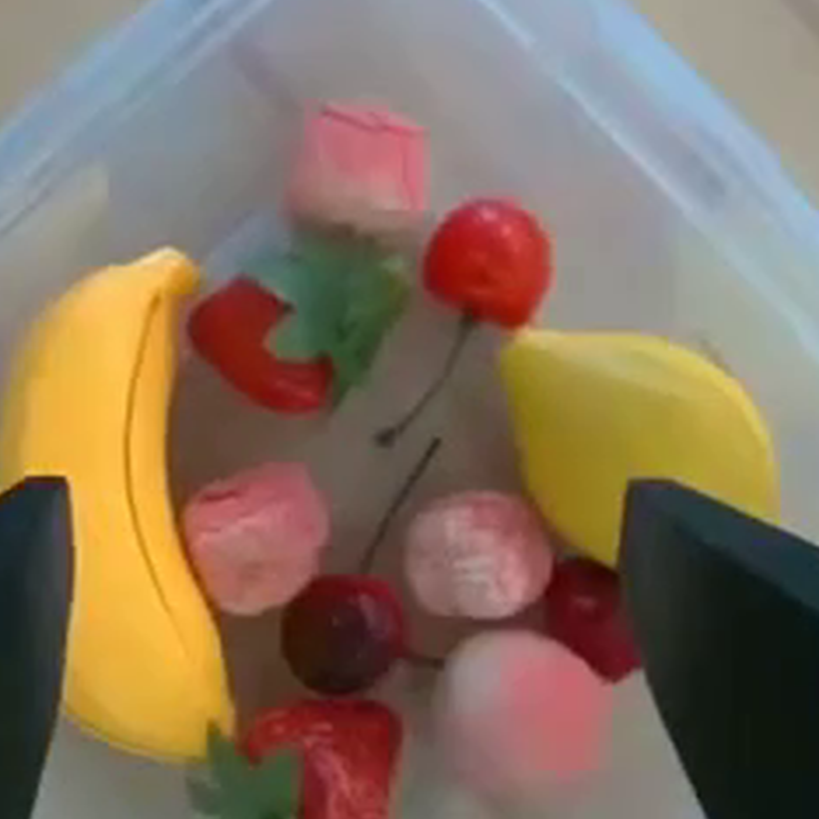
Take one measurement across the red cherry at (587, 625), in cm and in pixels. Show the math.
True span ≈ 2.3 cm
Edge pixels: (571, 558), (599, 674)
Span in pixels = √((599 − 571)² + (674 − 558)²) = 119 px
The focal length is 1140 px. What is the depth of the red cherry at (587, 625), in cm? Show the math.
Depth = focal length × true span ÷ span in pixels = 1140 × 2.3 ÷ 119 = 22.0 cm
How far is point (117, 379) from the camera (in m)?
0.214
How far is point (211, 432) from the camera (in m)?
0.236
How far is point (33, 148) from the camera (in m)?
0.190
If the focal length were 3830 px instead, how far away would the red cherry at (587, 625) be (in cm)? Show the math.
Depth = focal length × true span ÷ span in pixels = 3830 × 2.3 ÷ 119 = 74.0 cm
